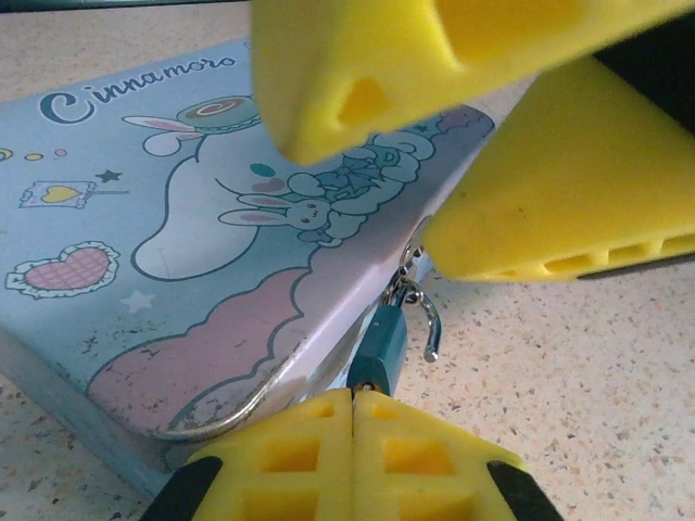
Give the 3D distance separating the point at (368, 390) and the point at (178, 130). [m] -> 0.097 meters.
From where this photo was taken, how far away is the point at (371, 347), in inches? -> 4.0 inches.
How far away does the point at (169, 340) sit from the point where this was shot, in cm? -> 7.8 centimeters.
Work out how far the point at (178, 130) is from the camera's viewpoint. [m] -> 0.130 meters.
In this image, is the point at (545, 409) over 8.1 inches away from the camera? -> No.
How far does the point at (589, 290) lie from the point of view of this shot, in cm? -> 21.8 centimeters.
